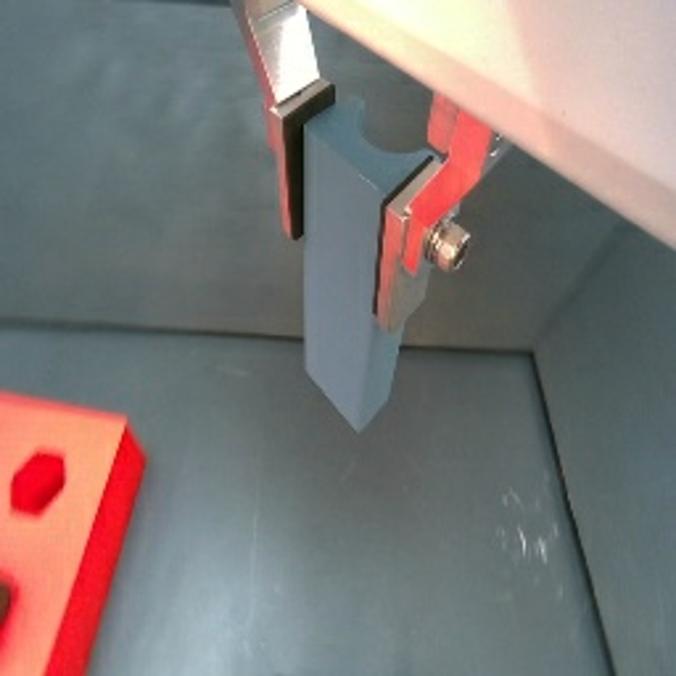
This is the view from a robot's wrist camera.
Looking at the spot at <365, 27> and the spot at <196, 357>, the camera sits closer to the spot at <365, 27>.
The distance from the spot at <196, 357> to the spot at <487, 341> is 27 cm.
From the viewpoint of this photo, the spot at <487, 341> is 39 cm away.
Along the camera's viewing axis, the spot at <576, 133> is 6 cm out.
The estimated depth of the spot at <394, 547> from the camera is 31 cm.
